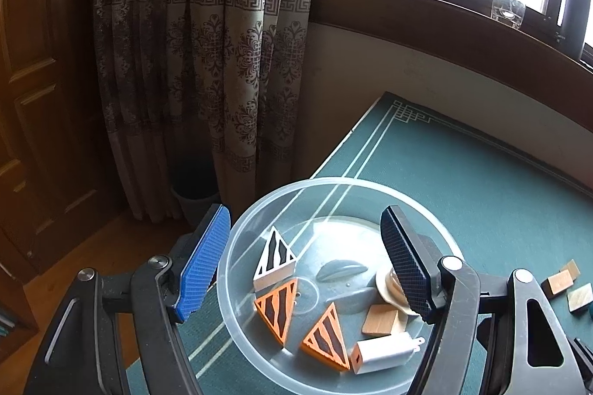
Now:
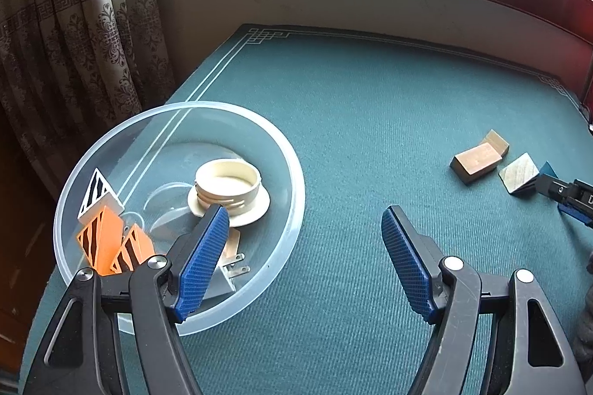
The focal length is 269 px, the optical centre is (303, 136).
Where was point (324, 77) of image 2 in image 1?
[465, 180]
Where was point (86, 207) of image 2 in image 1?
[265, 270]
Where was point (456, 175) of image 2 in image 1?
[542, 291]
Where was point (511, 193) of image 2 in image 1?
[571, 312]
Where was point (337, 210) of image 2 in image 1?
hidden
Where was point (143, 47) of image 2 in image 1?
[277, 76]
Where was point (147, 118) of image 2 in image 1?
[326, 184]
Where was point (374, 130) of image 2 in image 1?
[499, 243]
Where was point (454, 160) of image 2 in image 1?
[545, 280]
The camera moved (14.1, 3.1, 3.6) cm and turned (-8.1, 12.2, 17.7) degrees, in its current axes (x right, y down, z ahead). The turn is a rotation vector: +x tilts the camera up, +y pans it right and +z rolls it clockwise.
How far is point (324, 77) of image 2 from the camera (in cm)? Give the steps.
Same point in image 1: (465, 180)
Lens distortion: too large to triangulate
Estimated depth ≈ 37.0 cm
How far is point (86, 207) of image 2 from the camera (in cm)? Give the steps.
Same point in image 1: (265, 270)
Lens distortion: too large to triangulate
Estimated depth ≈ 16.6 cm
